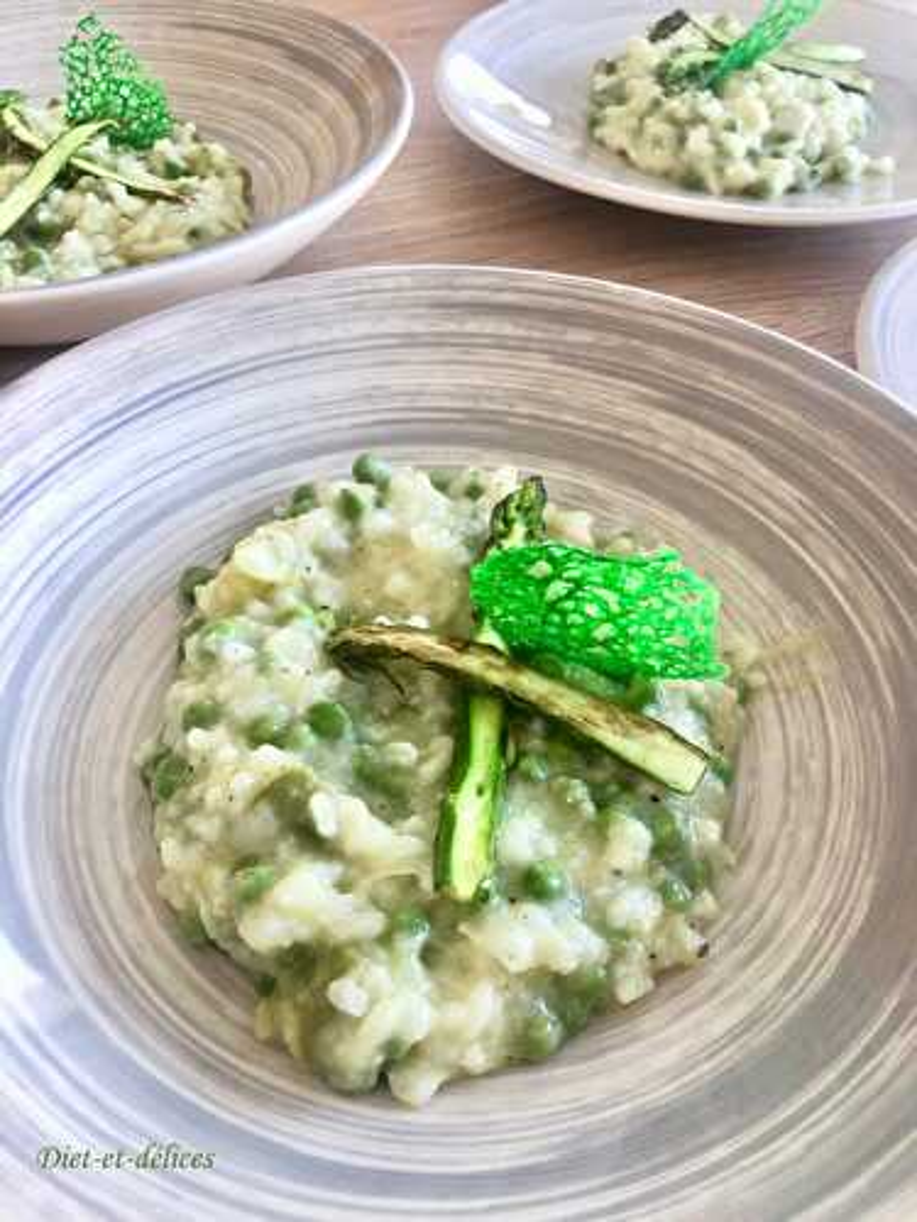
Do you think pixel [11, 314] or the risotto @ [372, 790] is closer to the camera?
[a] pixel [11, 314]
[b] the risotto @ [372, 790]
[b] the risotto @ [372, 790]
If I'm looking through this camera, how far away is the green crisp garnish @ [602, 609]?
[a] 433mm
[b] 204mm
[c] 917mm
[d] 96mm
[a] 433mm
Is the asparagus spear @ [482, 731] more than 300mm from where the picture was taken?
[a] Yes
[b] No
[a] Yes
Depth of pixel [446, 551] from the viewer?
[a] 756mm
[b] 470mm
[b] 470mm
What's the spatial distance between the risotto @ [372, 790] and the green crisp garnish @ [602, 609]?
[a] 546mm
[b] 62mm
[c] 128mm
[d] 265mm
[b] 62mm
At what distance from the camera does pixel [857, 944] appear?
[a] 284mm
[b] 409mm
[b] 409mm
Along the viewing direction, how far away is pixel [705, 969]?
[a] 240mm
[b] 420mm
[b] 420mm
